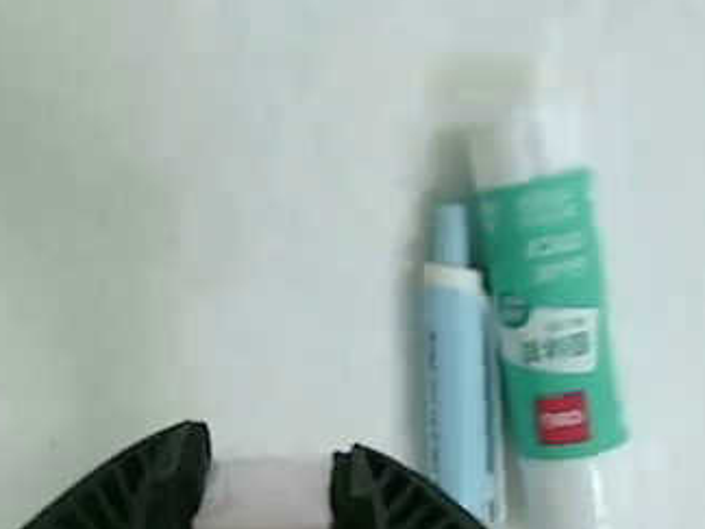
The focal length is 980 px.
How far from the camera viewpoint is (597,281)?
173 millimetres

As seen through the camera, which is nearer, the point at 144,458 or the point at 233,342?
the point at 144,458

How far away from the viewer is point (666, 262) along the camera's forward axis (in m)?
0.191

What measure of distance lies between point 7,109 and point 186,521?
0.292 ft

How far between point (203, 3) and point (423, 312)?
0.225 feet

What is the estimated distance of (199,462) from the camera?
130 mm

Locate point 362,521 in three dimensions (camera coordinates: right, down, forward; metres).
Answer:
(0.001, 0.032, 0.122)

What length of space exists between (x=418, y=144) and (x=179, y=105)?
0.044 metres

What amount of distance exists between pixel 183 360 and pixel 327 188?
42 mm

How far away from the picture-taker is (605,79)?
0.186 metres

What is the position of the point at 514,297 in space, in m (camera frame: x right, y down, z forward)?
(0.029, 0.006, 0.176)

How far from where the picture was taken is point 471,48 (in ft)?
0.598

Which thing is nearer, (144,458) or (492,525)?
(144,458)

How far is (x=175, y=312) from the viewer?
18.0cm

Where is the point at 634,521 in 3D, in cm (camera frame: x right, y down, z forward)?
(5.6, 5.1, 19.5)

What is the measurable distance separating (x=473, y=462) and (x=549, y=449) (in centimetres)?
1.4

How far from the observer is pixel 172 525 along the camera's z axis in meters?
0.117

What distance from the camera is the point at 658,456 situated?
0.195m

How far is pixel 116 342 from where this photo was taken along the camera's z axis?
0.180 m

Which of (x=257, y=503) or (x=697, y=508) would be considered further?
(x=697, y=508)

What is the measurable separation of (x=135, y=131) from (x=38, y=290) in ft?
0.112
